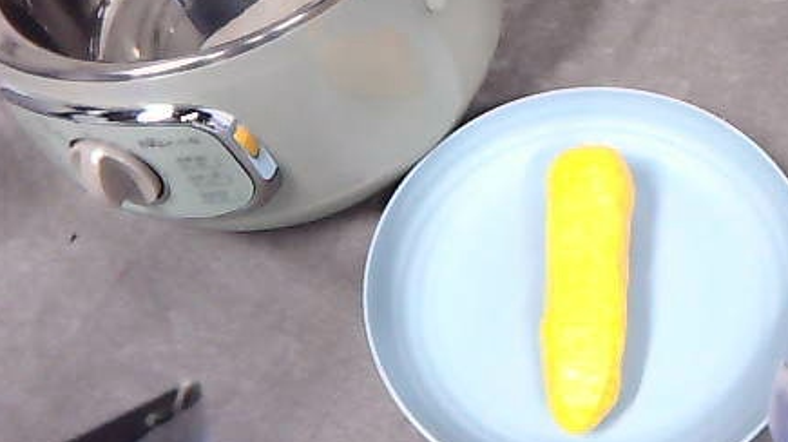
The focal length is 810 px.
**Right or left? Which way must the cob be moved for it to appear horizontally centred in the photo?**
Left

**To place the cob at the plate located at (446, 361), which direction across the image would it travel, left or right?**
Left

**In this photo, which way must the plate located at (446, 361) travel vertically to reach the cob: up or down?**
Up

